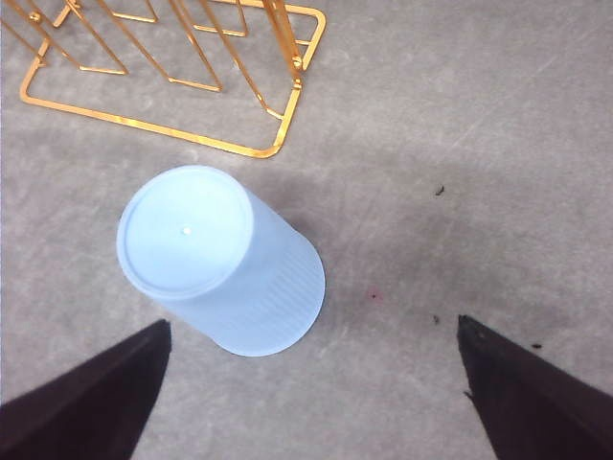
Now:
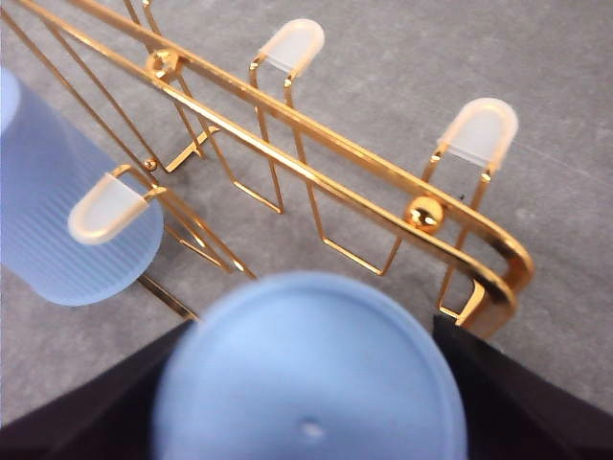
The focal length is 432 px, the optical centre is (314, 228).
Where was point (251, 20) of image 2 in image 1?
out of view
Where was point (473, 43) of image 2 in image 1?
out of view
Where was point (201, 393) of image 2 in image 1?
moved
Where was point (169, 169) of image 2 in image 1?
[55, 26]
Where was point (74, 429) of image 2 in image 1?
on the gripper
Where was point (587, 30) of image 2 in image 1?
out of view
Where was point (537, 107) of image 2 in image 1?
out of view
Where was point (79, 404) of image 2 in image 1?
on the gripper
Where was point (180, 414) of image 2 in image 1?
moved
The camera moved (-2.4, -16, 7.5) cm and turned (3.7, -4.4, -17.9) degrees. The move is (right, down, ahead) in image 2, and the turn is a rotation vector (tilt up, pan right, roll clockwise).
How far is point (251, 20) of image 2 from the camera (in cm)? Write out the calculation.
In image 1: out of view, so can't triangulate
Depth ≈ 38.9 cm
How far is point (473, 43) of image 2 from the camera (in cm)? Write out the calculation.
In image 1: out of view, so can't triangulate
Depth ≈ 35.0 cm
